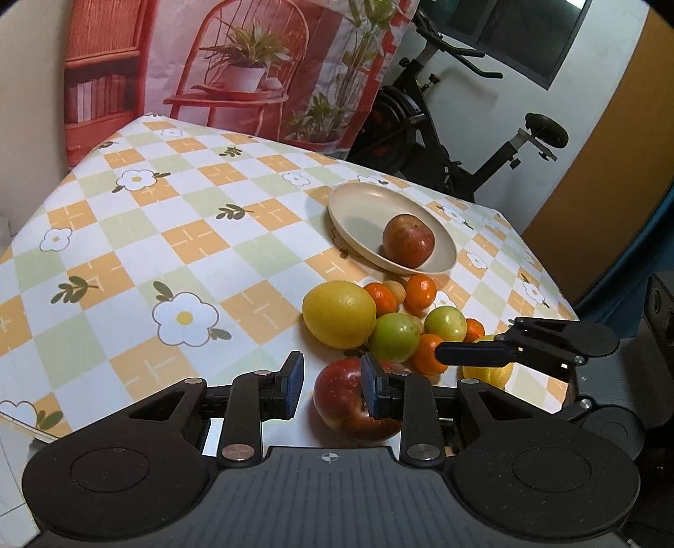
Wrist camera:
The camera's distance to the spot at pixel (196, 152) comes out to 428 millimetres.
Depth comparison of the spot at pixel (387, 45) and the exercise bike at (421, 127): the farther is the exercise bike at (421, 127).
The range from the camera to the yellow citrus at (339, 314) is 243 millimetres.
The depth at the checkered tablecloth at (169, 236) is 294 millimetres.
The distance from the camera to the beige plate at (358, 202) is 451 millimetres.
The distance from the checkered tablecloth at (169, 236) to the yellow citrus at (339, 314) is 196 millimetres.
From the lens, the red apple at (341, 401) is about 180 millimetres away.
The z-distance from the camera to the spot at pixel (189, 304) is 252 millimetres.
